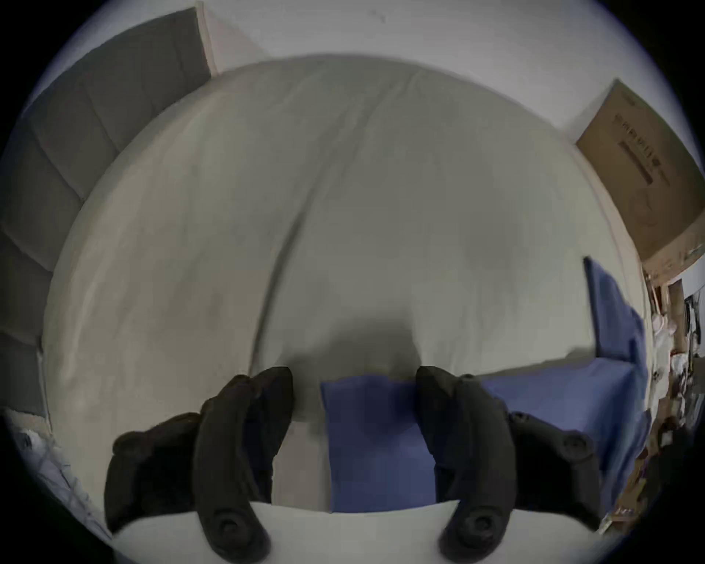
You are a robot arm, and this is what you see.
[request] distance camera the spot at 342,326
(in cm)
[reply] Approx. 9.4 cm.
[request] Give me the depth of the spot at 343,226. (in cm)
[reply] Approx. 11.3 cm.
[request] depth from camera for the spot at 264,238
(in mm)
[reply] Approx. 109 mm.
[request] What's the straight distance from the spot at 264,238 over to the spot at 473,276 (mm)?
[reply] Approx. 119 mm.
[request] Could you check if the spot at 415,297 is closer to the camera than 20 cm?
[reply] Yep.
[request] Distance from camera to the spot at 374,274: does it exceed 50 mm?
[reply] Yep.
